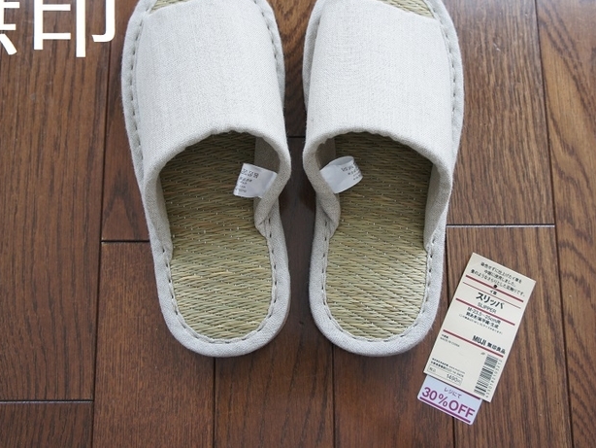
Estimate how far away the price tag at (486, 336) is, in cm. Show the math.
Endpoints: (504, 266), (456, 388)
Actual size ≈ 8.5 cm
Size in pixels = sqrt((504 - 456)^2 + (388 - 266)^2) = 131 px
Focal length ≈ 730 px
Distance = focal length * actual size / size in pixels = 730 * 8.5 / 131 = 47.4 cm
